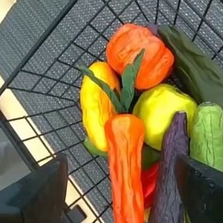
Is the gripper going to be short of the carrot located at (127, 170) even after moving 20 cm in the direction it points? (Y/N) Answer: N.
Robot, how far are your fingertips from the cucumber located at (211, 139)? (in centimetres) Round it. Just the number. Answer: 11
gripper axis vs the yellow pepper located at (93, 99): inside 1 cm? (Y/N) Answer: N.
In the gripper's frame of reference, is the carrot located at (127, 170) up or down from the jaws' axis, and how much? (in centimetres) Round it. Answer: down 6
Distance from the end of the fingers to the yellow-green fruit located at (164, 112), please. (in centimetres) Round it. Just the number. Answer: 13
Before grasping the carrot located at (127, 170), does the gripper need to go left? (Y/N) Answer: N.
